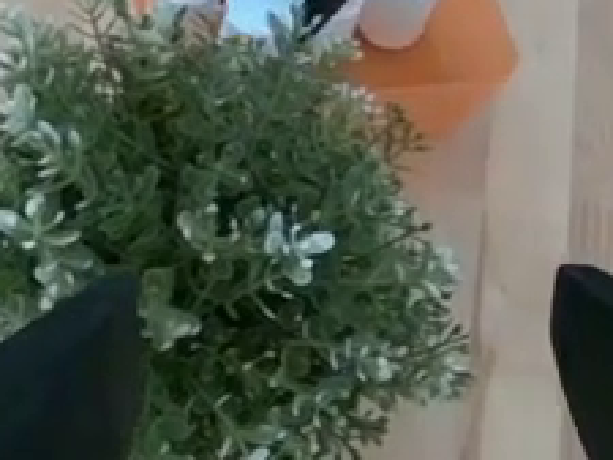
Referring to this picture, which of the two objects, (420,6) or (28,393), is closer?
(28,393)

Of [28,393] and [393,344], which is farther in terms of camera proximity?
[393,344]

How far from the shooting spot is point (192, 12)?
447 millimetres

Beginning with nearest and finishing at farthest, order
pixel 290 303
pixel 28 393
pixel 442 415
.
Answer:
1. pixel 28 393
2. pixel 290 303
3. pixel 442 415

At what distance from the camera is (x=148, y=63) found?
0.277 meters

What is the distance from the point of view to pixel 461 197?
1.564ft

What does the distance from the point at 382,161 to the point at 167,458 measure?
0.335 ft

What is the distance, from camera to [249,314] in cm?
24.9

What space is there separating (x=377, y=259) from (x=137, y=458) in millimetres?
83

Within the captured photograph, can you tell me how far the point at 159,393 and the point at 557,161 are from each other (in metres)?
0.324

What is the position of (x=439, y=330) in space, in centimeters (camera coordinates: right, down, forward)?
(4.0, 3.0, 27.4)

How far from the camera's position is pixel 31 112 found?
0.222 metres

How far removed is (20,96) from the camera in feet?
0.727

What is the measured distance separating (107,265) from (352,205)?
0.069m

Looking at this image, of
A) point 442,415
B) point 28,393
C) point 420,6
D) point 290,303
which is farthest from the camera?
point 420,6

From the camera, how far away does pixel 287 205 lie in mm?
241

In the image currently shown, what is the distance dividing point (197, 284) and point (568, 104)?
34.3 cm

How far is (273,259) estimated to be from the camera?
228 millimetres

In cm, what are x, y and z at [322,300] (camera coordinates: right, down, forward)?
(0.4, 1.9, 24.4)

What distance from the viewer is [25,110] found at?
22.1cm

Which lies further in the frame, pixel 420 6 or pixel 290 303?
pixel 420 6

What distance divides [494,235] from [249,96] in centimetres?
25.1

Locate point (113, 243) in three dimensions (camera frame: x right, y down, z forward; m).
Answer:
(-0.051, 0.003, 0.228)
